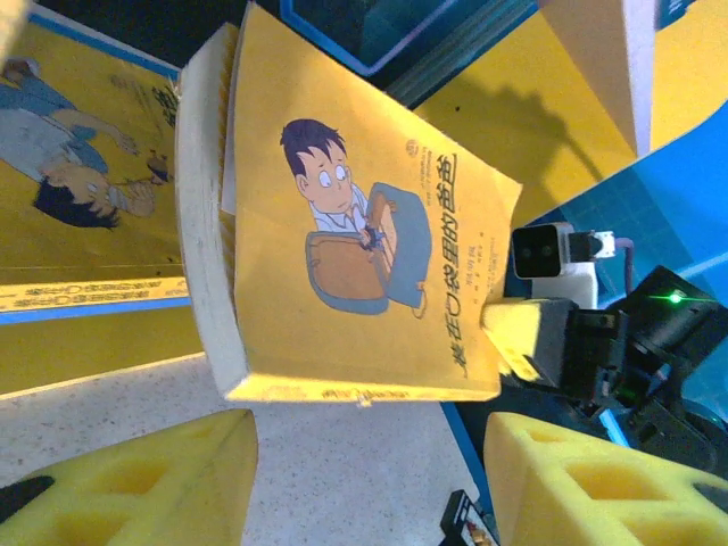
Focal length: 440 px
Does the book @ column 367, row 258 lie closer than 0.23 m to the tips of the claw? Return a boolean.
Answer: True
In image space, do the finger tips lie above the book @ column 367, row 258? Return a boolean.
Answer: False
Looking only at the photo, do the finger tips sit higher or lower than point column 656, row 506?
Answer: Higher
